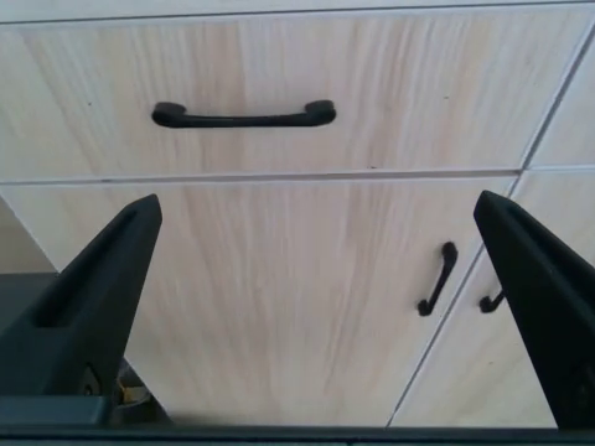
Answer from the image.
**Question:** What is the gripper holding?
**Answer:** Nothing

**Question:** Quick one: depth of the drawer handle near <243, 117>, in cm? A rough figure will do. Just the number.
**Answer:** 29

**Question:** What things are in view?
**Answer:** Pale wood cabinet fronts, black handles, gripper fingers

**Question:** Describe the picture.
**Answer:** A gripper's two dark fingers are open in front of pale wood-grain cabinet fronts with black handles.

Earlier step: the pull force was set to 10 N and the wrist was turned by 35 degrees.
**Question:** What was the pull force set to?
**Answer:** The pull force was set to 10 N.

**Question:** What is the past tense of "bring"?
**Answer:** The past tense of "bring" is "brought".

